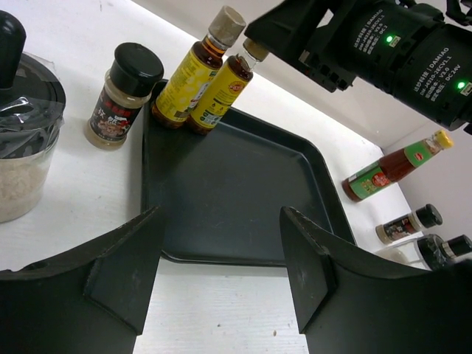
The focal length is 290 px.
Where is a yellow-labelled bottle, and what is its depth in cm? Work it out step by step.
Pixel: (181, 95)
Edge pixels: (184, 58), (213, 77)
Size in pixels = sqrt((213 - 184)^2 + (77 - 58)^2) = 35 px
Physical size: about 3.6 cm
Depth = focal length * physical size / size in pixels = 290 * 3.6 / 35 = 29.8 cm
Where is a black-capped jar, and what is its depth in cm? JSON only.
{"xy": [136, 70], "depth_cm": 22.5}
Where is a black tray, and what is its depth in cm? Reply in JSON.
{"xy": [222, 184], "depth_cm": 36.9}
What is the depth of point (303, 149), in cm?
53.4
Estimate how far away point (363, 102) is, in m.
0.735
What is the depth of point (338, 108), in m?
0.745
